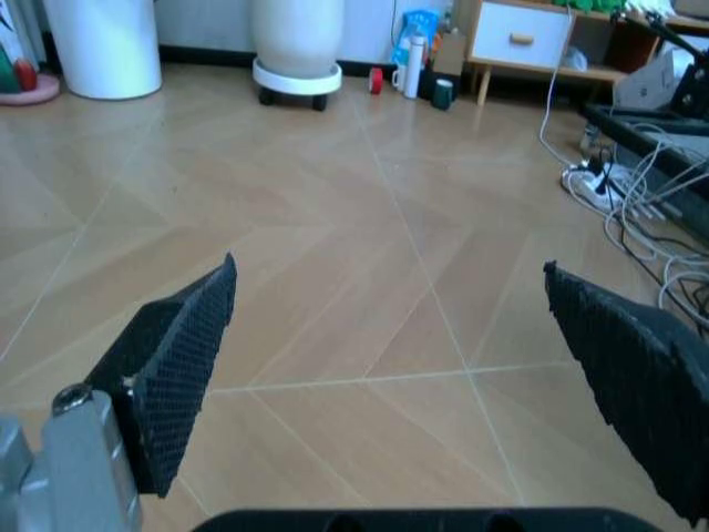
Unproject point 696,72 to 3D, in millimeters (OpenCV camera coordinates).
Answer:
(1512, -647, 1550)

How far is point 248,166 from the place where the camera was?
1.147 meters

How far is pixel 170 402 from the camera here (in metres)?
0.079

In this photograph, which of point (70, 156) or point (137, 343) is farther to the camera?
point (70, 156)

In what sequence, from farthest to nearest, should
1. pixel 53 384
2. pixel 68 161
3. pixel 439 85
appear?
pixel 439 85
pixel 68 161
pixel 53 384

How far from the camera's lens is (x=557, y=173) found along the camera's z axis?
140.4 centimetres

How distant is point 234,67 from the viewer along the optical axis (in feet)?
6.127

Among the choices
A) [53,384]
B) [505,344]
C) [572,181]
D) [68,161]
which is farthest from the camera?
[572,181]

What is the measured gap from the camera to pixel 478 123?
1.695 m

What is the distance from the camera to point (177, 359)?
0.269 feet

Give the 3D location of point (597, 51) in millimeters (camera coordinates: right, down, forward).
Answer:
(1468, -975, 2102)

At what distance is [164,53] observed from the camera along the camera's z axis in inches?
70.67

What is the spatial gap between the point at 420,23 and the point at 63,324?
1817 millimetres

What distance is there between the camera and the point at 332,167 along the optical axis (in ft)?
3.964

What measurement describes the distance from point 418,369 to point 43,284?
0.764 metres

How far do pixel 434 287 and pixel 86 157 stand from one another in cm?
106.9

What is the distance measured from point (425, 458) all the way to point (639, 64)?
2.224 meters

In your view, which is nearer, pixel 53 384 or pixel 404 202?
pixel 53 384

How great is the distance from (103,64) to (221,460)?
1335 millimetres

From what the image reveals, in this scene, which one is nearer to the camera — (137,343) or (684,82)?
(137,343)

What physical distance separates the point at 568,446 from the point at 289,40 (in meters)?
1.339

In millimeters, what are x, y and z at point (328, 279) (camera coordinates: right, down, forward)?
(-55, 19, 825)

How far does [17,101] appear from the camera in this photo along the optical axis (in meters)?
1.233
